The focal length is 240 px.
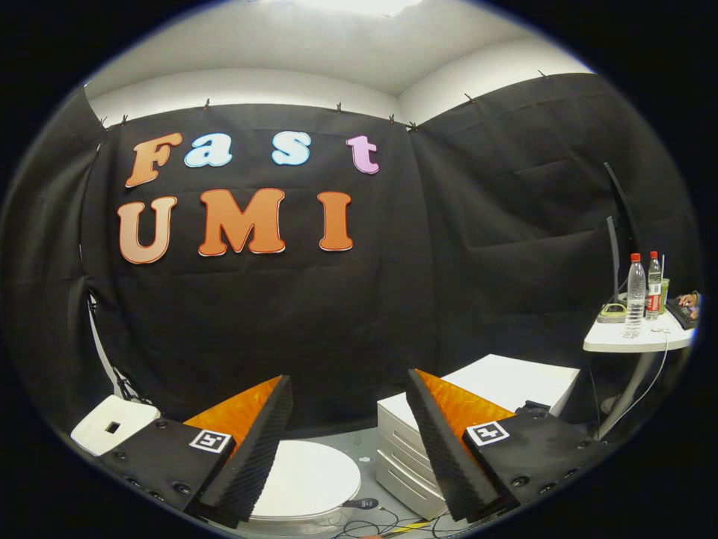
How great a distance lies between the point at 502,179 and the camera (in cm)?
99.0

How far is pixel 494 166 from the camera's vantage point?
3.327ft

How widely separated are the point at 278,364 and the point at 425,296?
0.909 m

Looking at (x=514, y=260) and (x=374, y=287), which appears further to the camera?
(x=374, y=287)

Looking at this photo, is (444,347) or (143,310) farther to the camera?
(444,347)

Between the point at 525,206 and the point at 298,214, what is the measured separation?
1.075 m

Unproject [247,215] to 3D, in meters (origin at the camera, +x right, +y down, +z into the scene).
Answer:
(-0.496, -0.282, 1.001)

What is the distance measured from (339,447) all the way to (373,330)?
3.029 ft

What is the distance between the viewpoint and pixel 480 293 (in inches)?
45.62

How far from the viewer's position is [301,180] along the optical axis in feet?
3.710

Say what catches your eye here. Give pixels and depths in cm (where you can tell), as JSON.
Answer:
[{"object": "white square box", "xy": [112, 424]}, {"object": "toilet lid", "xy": [310, 477]}, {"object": "white drawer cabinet", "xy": [505, 382], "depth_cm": 56.6}, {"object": "small white side table", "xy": [636, 340]}]

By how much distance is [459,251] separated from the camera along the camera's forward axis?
4.127 ft

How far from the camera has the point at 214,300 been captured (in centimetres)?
93.0

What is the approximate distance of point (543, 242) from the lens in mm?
848

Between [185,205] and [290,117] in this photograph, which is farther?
[290,117]

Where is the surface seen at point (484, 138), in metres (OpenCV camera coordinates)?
(0.687, -0.817, 1.022)

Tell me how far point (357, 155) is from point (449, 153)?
1.821 ft

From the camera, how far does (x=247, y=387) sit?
97.2 cm
